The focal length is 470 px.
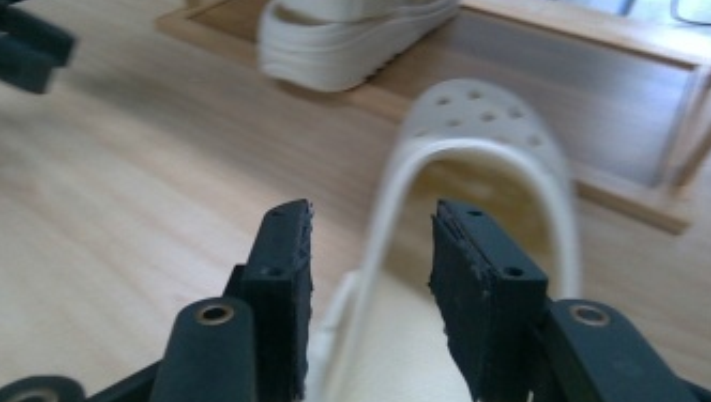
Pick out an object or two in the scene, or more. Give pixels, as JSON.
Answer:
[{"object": "thin heel strap", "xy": [365, 276]}, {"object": "clog", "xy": [487, 125]}]

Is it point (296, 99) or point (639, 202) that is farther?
point (296, 99)

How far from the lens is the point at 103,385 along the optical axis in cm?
20.6

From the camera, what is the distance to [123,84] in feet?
1.256

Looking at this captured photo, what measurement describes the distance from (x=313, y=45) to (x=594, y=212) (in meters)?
0.213

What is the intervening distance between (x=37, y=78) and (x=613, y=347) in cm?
30.8

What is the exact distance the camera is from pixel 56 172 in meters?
0.306

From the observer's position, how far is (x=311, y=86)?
34.4 cm

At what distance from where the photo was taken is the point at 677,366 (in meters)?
0.223

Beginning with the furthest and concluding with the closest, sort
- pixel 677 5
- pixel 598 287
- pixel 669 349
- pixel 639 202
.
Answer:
pixel 677 5
pixel 639 202
pixel 598 287
pixel 669 349

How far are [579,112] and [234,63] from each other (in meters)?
0.286

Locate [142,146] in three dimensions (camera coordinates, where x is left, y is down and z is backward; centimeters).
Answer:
(15.2, -3.9, -32.6)

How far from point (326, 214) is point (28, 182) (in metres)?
0.201

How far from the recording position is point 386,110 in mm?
353

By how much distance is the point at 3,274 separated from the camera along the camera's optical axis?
0.247m

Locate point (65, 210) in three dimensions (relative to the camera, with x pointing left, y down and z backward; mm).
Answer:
(182, 6, -282)

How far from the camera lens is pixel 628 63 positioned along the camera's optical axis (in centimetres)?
41.3

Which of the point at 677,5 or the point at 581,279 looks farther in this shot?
the point at 677,5
